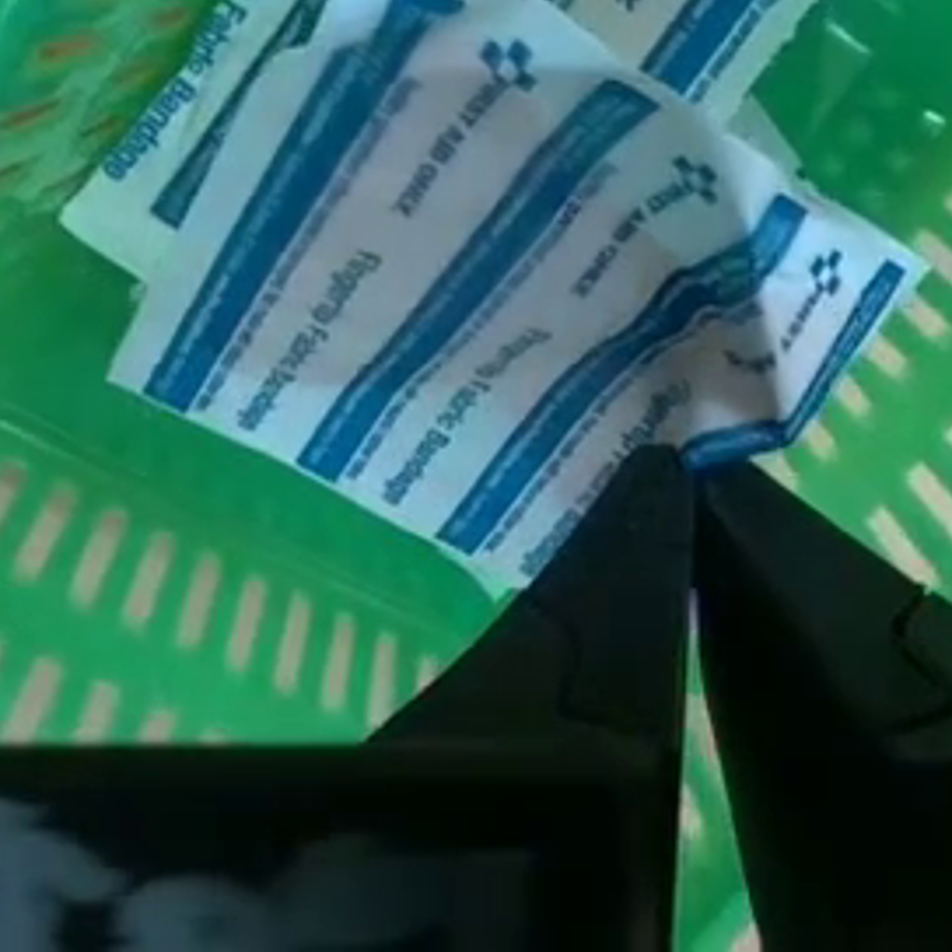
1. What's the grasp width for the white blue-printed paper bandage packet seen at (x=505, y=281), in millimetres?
61 mm.
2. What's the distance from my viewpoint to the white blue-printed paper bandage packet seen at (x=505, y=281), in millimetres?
113 mm.
